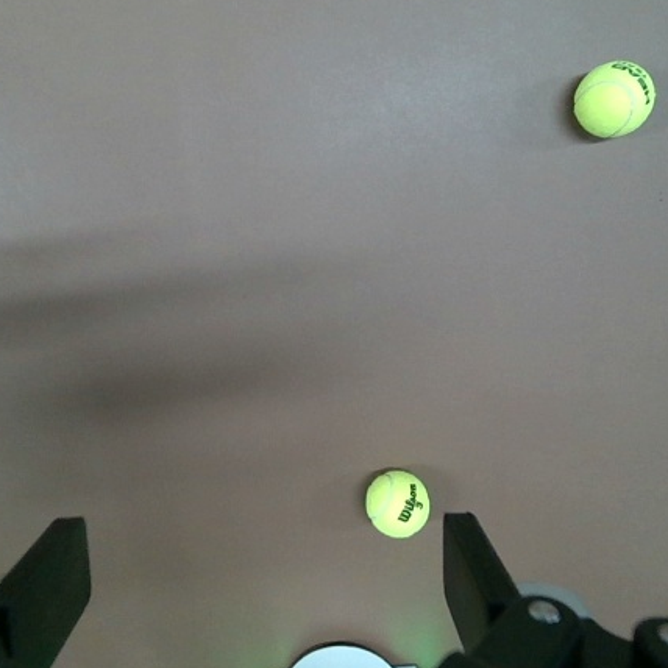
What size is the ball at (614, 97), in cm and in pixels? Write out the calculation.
Real size ≈ 6.4 cm
Opposite edges: (614, 61), (614, 136)
Size in the image = 136 - 61 = 75 px
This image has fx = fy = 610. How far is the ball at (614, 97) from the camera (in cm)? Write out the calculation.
Distance = focal length · real size / size in the image = 610 · 6.4 / 75 = 52.1 cm
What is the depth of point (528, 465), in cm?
66.8
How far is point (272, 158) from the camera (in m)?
0.605
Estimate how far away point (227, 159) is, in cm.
60.8
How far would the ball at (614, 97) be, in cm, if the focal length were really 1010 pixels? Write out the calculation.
Distance = focal length · real size / size in the image = 1010 · 6.4 / 75 = 86.2 cm
